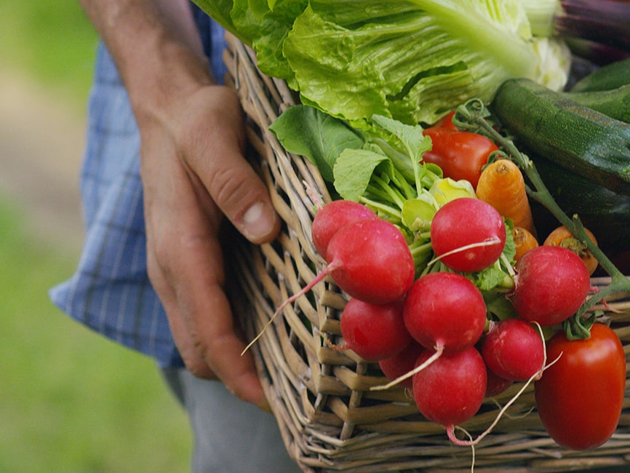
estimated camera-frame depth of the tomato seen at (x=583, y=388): 0.635 metres
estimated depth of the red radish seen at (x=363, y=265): 0.588 metres
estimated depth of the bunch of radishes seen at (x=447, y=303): 0.586 metres
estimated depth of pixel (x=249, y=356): 0.827 metres
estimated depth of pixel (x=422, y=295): 0.595 metres
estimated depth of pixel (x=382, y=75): 0.763 metres
